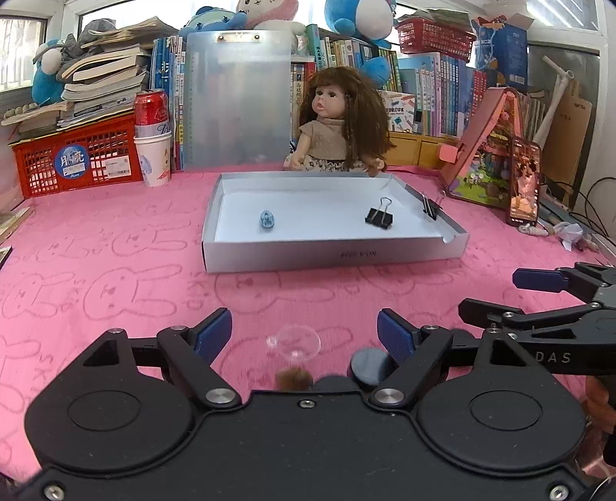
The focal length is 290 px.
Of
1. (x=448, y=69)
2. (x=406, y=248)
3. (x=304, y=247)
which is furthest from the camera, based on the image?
(x=448, y=69)

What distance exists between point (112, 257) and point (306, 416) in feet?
1.040

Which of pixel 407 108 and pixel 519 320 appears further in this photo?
pixel 407 108

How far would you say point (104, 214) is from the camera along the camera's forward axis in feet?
1.225

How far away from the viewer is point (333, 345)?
20.5cm

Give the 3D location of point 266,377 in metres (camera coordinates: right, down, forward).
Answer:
(-0.027, 0.090, 0.177)

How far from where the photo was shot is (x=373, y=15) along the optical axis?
511 millimetres

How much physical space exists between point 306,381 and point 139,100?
0.499 metres

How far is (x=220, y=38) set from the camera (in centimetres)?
46.2

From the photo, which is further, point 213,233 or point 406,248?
point 213,233

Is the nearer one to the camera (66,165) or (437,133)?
(66,165)

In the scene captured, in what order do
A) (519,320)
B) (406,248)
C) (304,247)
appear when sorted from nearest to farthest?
(519,320) < (304,247) < (406,248)

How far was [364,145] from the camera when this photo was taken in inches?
20.00

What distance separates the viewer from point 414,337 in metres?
0.100

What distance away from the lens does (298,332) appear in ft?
0.703

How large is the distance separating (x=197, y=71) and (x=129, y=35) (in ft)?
0.579

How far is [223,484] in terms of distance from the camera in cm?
3.5

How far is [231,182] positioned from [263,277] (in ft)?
0.766

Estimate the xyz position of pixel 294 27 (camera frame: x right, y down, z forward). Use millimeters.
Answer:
(-28, -489, 520)

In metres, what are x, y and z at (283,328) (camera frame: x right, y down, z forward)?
(-0.019, 0.066, 0.217)

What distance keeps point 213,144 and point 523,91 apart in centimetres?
87.3

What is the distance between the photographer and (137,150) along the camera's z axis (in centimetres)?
44.9

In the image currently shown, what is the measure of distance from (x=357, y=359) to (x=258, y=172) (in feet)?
1.140
